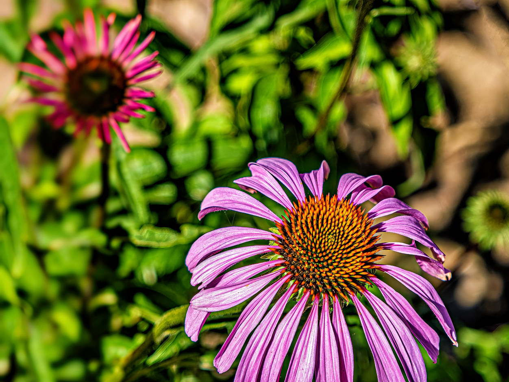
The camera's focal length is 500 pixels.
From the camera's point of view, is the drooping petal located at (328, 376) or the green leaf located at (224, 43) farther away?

the green leaf

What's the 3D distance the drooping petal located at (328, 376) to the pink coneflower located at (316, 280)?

2.9 centimeters

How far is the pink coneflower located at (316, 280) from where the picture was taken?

15.7 centimeters

